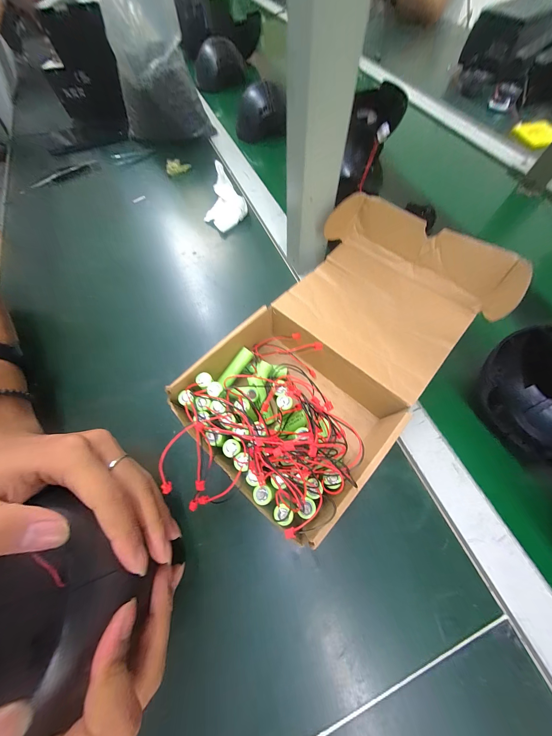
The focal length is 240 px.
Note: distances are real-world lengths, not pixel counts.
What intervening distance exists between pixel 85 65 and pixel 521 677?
1.01 metres

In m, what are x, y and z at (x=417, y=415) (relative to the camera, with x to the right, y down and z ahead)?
(0.147, 0.049, 0.250)

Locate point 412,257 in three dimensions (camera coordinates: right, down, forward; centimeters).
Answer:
(14.3, -11.6, 25.1)

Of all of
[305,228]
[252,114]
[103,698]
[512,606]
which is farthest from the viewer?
[252,114]

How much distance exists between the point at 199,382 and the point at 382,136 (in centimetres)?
23.8

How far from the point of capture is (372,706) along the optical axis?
0.558 ft

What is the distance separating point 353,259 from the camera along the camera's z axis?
0.27 meters

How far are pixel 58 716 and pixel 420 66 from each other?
5.013 feet

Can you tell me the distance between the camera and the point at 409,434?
0.795 ft

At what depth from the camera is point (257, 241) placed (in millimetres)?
357

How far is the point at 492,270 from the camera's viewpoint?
0.22 metres

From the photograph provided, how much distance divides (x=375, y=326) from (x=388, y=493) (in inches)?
6.28

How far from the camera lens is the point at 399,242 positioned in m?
0.25

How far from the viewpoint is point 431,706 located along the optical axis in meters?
0.17

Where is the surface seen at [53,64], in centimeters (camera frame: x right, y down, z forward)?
(-45.7, -62.2, 49.1)

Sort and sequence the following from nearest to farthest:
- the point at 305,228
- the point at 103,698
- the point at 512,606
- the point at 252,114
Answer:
1. the point at 103,698
2. the point at 512,606
3. the point at 305,228
4. the point at 252,114

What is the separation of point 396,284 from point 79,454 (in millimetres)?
312

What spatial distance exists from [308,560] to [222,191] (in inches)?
18.87

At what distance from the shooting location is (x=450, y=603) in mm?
192

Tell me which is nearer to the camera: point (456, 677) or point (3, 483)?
point (3, 483)

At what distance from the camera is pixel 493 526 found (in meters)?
0.21

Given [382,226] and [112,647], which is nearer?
[112,647]

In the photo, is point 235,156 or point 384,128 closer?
point 384,128
